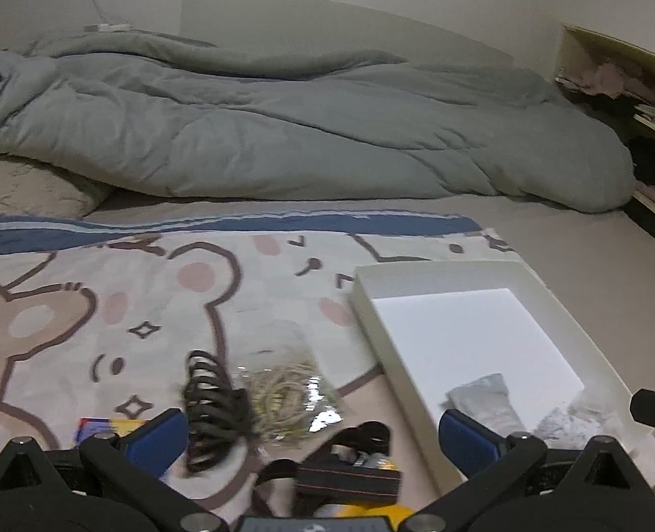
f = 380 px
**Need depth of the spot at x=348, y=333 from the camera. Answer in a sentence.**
The depth is 41.8cm.

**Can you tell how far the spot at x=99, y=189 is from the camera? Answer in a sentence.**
It's 58.6cm away.

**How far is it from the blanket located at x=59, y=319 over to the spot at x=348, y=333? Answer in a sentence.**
They're about 33.8cm apart.

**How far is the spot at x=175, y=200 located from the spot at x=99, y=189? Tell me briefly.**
~14.3cm

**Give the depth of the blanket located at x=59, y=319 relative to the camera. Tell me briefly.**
Depth: 35.9cm.

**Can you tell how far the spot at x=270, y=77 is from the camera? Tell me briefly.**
85.5cm or so.

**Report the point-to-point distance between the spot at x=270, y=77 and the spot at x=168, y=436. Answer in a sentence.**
It comes to 91.4cm.

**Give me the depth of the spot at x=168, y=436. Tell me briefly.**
Roughly 11.0cm from the viewpoint.

